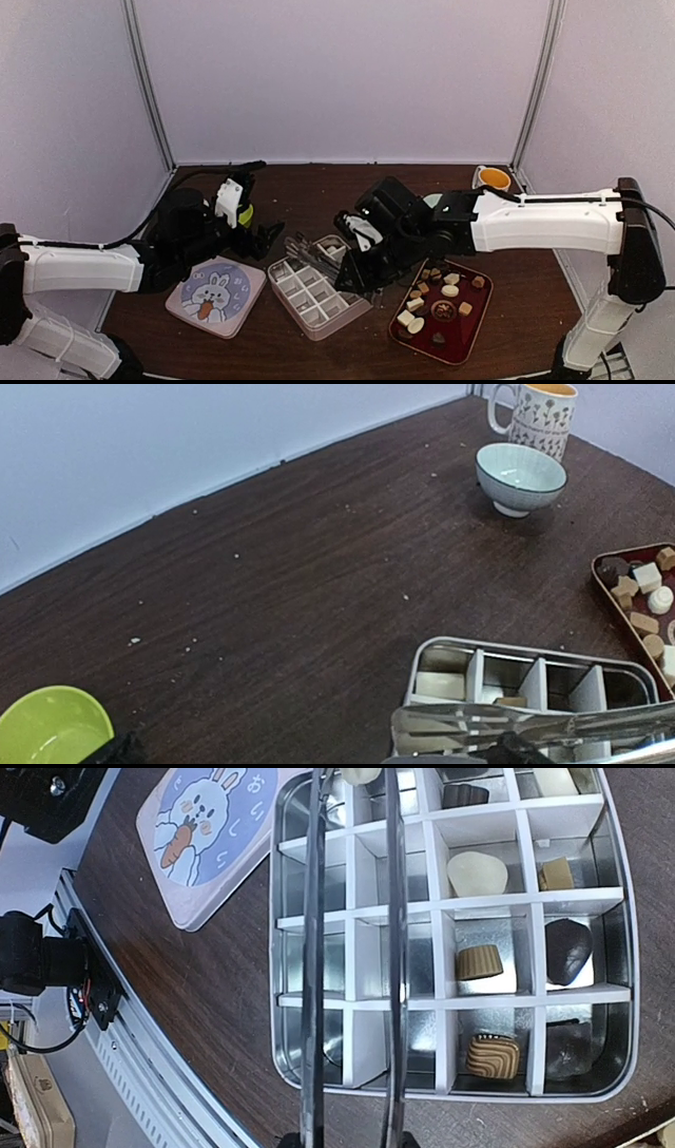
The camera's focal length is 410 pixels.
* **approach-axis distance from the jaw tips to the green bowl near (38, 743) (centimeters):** 9.5
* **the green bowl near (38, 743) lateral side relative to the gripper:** left
